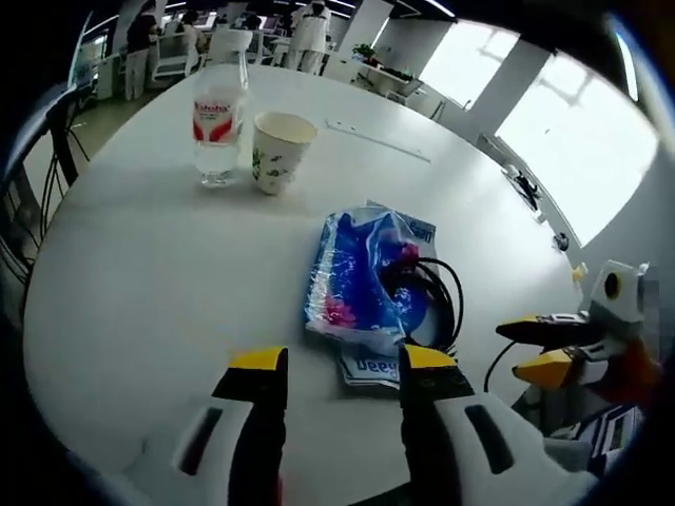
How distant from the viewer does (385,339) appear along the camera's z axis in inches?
6.21

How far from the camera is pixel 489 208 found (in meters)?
0.532

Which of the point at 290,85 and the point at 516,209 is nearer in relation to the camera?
the point at 290,85

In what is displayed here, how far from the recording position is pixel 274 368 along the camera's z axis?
83 millimetres

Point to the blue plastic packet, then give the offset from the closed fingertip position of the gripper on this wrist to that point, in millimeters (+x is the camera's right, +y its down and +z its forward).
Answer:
(359, 276), offset (16, -28, 72)

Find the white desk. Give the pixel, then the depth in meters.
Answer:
(158, 274), 0.145 meters

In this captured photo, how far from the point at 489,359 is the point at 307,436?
0.817 ft

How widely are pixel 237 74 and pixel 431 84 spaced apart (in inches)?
167.02

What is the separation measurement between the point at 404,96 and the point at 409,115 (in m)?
2.199

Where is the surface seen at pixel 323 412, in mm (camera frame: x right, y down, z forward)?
(-16, 126, 140)

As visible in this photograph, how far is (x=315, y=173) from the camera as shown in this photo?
300 millimetres

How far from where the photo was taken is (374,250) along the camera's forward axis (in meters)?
0.208

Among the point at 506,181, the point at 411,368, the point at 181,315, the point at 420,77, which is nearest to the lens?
the point at 411,368

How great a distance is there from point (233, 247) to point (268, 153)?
0.097 metres

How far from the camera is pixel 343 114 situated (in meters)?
0.492

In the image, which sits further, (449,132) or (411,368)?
(449,132)

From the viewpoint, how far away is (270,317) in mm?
170

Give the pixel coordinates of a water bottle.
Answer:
(219, 118)

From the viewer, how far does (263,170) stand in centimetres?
21.4

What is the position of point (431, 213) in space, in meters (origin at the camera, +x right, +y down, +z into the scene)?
(0.151, -0.065, 0.360)

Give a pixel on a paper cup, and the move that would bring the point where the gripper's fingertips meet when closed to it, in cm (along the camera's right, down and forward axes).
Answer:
[280,150], offset (-5.9, -14.7, 6.7)
